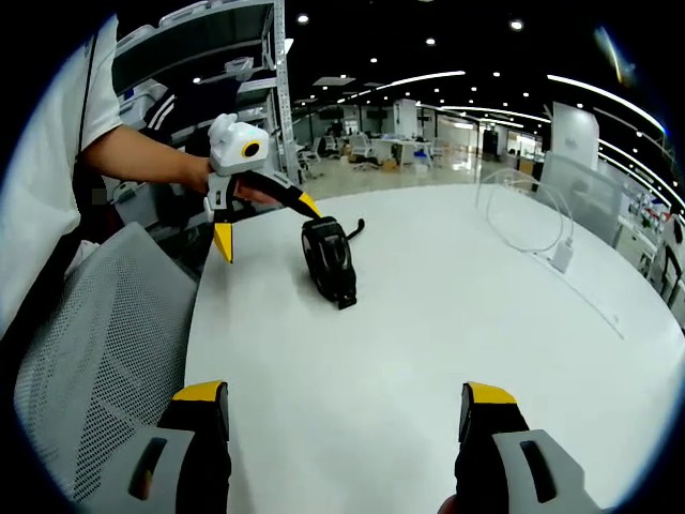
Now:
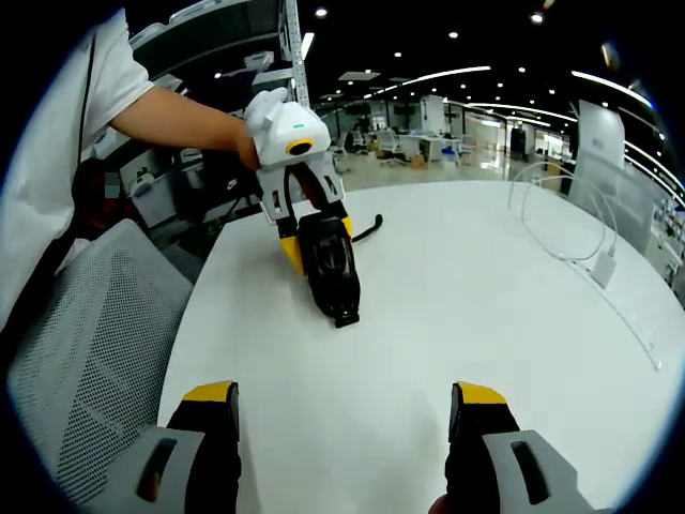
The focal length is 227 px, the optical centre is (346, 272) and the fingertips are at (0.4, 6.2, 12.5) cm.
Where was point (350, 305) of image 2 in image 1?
[349, 290]
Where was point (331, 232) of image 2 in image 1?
[333, 233]
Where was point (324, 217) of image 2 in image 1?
[325, 222]
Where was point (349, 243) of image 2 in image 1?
[346, 242]
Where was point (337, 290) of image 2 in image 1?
[338, 280]
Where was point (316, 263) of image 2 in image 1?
[321, 257]
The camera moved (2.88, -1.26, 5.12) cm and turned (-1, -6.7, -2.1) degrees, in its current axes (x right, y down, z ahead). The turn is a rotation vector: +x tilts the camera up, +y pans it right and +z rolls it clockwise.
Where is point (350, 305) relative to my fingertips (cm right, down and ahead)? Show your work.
Same point in image 1: (349, 290)
Lens distortion: small
With the camera's turn undone = (349, 290) rotated by (1, 6.7, 2.1) degrees = (375, 287)
Shift in x = 375 - 350 = 25 px
Pixels from centre = 375 - 346 = 29 px
Depth = (focal length * move right - pixels from centre * move ahead) / shift = (227 * 2.88 - 29 * 5.12) / 25 = (653.76 - 148.48) / 25 = 505.28 / 25 = 20.2 cm
Right of the camera = (x - centre x) * depth / focal length = (350 - 346) * 20.2 / 227 = 0.4 cm
Down from the camera = (y - centre y) * depth / focal length = (305 - 272) * 20.2 / 227 = 2.9 cm
From the fingertips = (right, down, depth) - fingertips = (0.4, 2.9, 20.2) - (0.4, 6.2, 12.5) = (0.0, -3.3, 7.7) cm
Would the fingertips close on that exact spot? no
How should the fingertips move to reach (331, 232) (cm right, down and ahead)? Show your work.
Same point in image 1: (333, 233)
Lens distortion: small
With the camera's turn undone = (333, 233) rotated by (1, 6.7, 2.1) degrees = (361, 229)
Shift in x = 361 - 331 = 30 px
Pixels from centre = 361 - 346 = 15 px
Depth = (focal length * move right - pixels from centre * move ahead) / shift = (227 * 2.88 - 15 * 5.12) / 30 = (653.76 - 76.8) / 30 = 576.96 / 30 = 19.2 cm
Right of the camera = (x - centre x) * depth / focal length = (331 - 346) * 19.2 / 227 = -1.3 cm
Down from the camera = (y - centre y) * depth / focal length = (232 - 272) * 19.2 / 227 = -3.4 cm
From the fingertips = (right, down, depth) - fingertips = (-1.3, -3.4, 19.2) - (0.4, 6.2, 12.5) = (-1.7, -9.6, 6.7) cm
Would the fingertips close on that exact spot? no
